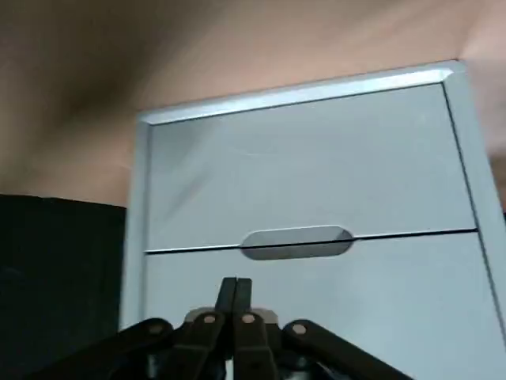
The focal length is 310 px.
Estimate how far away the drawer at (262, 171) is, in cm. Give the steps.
Physical size ≈ 32.0 cm
Endpoints: (148, 181), (458, 155)
Size in the image = √((458 − 148)² + (181 − 155)²) = 311 px
Depth = focal length × physical size ÷ size in the image = 310 × 32.0 ÷ 311 = 31.9 cm
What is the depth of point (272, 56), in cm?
28.1
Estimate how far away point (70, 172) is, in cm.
53.2
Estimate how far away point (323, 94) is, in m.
0.328
